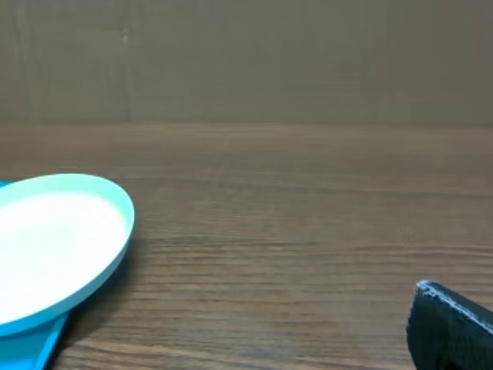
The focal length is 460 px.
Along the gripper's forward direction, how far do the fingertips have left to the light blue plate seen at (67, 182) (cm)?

30.8cm

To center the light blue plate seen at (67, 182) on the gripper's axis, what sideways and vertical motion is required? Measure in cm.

Left: 11.7cm / down: 15.1cm

